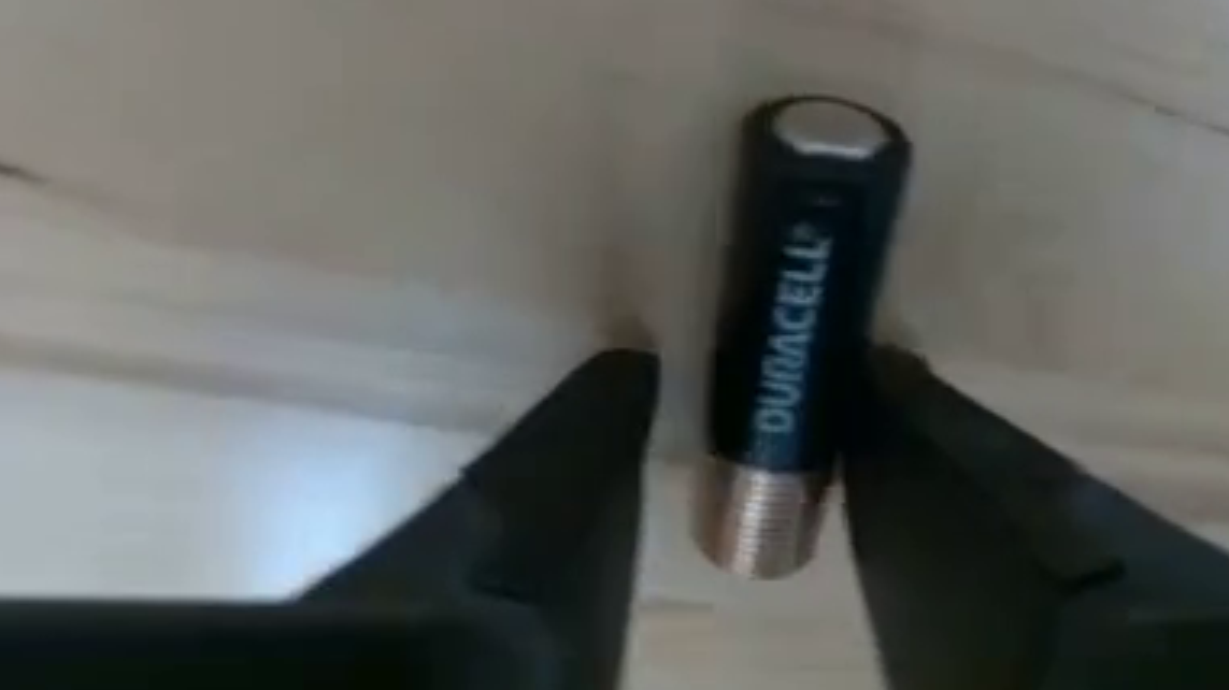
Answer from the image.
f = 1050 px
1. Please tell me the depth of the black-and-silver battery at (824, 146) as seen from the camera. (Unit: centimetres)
7.9 cm
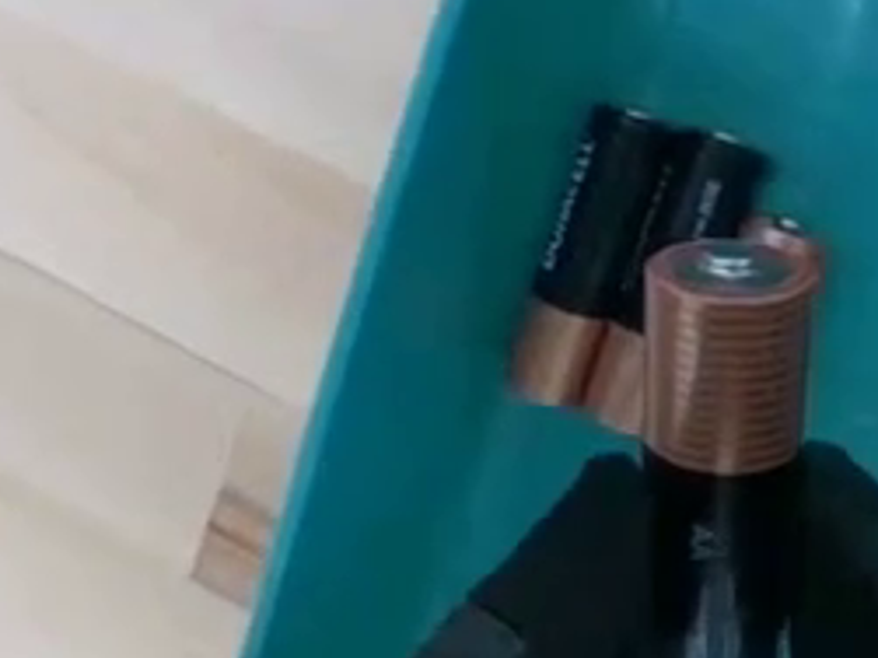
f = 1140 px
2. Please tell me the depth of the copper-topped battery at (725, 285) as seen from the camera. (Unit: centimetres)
9.3 cm
